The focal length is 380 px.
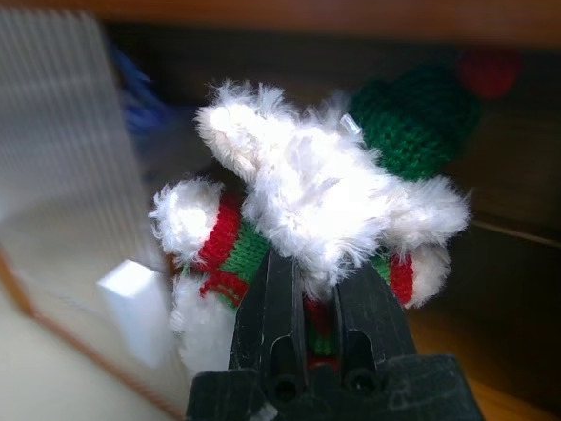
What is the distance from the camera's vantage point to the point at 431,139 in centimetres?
11.1

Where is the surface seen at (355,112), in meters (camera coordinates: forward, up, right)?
(0.112, 0.029, 0.022)

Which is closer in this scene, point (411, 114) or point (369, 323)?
point (369, 323)

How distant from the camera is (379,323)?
7.3cm

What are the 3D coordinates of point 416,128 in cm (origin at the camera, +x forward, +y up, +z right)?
(11.1, 2.4, 4.0)

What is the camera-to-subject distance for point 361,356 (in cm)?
7.0

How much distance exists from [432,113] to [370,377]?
3.13 inches

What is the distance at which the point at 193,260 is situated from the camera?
0.397 feet

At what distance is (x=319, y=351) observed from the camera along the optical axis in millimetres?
87

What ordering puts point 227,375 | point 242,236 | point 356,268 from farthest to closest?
point 242,236, point 356,268, point 227,375

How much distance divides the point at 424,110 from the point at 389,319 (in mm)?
66

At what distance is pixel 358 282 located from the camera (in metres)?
0.083

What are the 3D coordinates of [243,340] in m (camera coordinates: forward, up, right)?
(0.073, -0.026, -0.007)

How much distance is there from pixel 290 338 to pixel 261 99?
62mm

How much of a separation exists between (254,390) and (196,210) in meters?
0.062

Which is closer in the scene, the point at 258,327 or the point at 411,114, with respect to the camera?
the point at 258,327

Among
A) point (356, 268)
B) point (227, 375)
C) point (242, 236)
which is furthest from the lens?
point (242, 236)

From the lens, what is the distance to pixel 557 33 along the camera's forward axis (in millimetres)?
74

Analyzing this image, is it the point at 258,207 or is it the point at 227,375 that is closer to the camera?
the point at 227,375

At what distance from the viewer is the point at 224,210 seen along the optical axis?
118 mm

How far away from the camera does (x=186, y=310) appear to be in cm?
14.3

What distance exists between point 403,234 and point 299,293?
0.036 m

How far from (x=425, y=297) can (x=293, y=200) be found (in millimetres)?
56
